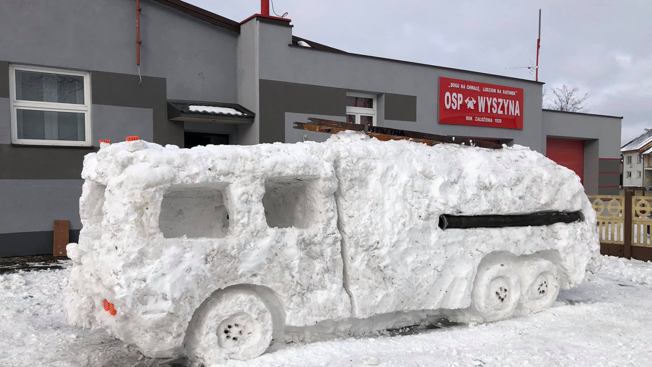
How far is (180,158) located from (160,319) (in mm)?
1195

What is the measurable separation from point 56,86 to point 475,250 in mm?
7549

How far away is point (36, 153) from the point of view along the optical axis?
8.07 metres

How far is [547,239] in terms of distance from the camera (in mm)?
5230

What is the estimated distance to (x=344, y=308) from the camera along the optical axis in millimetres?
4125

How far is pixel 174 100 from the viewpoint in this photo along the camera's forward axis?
9.30 meters

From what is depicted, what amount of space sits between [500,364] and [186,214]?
10.0ft

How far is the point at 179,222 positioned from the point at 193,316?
1098 millimetres

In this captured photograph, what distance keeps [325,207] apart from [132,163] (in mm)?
1606

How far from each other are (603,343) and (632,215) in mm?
5897

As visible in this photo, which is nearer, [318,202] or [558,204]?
[318,202]

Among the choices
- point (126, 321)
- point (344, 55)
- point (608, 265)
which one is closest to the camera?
point (126, 321)

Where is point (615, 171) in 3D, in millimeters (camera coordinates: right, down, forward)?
(9409, -380, 15477)

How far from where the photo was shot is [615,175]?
15.5m

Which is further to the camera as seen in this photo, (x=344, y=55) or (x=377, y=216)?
(x=344, y=55)

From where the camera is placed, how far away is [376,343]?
4.18 meters

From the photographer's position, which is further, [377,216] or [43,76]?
[43,76]

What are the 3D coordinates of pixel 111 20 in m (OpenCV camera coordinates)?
(-3.90, -2.97, 8.66)

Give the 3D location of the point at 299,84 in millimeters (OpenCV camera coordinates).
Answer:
(-559, -2049, 9891)

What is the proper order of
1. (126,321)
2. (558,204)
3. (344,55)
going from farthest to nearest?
(344,55), (558,204), (126,321)

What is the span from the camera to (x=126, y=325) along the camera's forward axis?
3438 millimetres

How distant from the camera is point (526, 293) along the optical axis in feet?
16.9

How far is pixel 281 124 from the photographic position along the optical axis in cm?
975
